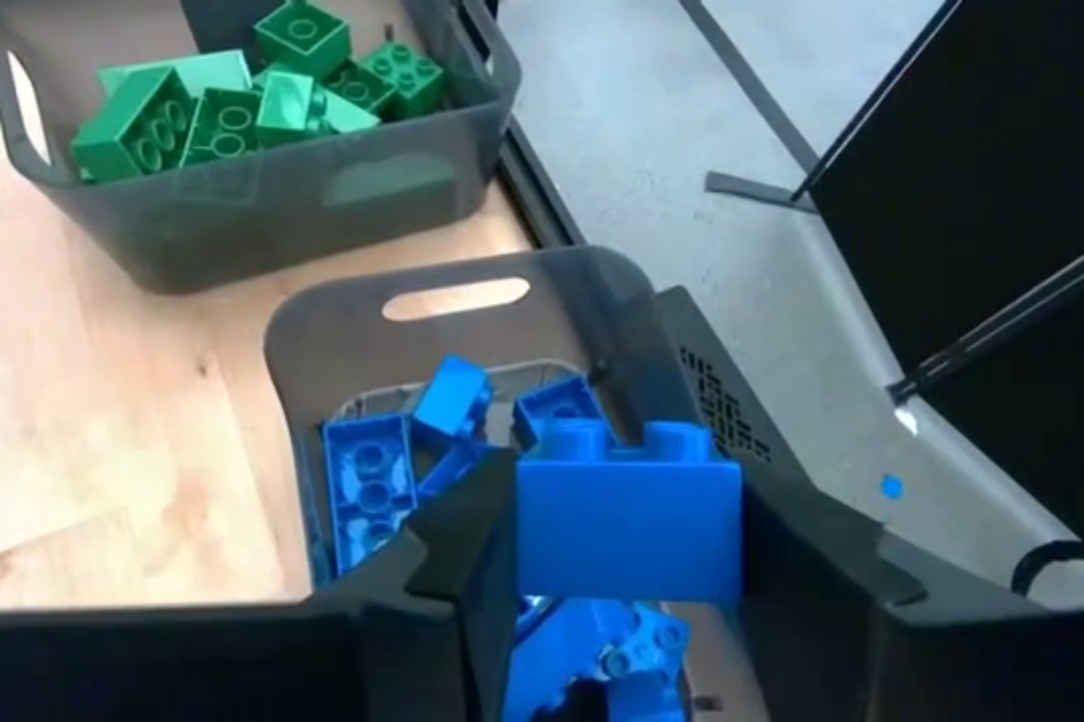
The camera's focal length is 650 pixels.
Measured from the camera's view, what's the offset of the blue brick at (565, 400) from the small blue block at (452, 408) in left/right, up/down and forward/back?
Right by 1.8 inches / up by 0.1 inches / forward by 0.8 inches
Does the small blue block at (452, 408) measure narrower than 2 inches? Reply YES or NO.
YES
